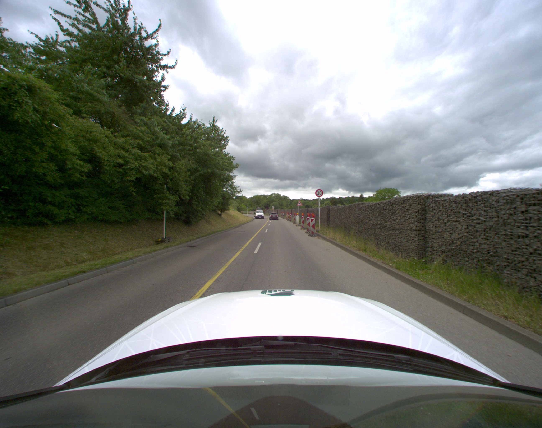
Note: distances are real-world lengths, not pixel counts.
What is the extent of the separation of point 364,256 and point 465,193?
3.09m

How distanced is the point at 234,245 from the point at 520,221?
942 centimetres

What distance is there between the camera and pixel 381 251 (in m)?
6.94

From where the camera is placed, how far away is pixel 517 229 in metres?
3.33

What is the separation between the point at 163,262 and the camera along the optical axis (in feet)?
21.5

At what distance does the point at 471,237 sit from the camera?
170 inches

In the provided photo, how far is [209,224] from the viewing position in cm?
2063

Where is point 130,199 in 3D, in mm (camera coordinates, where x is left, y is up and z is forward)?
(7033, 636, 9903)

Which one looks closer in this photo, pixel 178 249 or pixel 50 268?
pixel 50 268

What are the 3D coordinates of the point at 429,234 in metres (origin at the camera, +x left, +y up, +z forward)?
(-4.17, -0.59, 5.46)

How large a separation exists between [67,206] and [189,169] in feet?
16.6

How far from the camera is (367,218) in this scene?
878 centimetres

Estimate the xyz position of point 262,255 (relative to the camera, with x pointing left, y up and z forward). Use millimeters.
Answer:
(471, -1568, 7565)

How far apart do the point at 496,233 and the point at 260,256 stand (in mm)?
6014

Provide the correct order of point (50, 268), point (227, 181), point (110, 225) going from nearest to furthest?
point (50, 268) < point (110, 225) < point (227, 181)

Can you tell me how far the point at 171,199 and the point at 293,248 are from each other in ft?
20.0

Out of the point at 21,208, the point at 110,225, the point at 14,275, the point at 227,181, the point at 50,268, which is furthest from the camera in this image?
the point at 227,181

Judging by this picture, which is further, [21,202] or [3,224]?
[21,202]

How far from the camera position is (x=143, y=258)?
698cm

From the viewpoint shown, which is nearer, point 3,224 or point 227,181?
point 3,224

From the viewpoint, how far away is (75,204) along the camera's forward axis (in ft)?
23.7

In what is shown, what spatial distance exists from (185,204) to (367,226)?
1264cm

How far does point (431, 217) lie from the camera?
5.39 meters
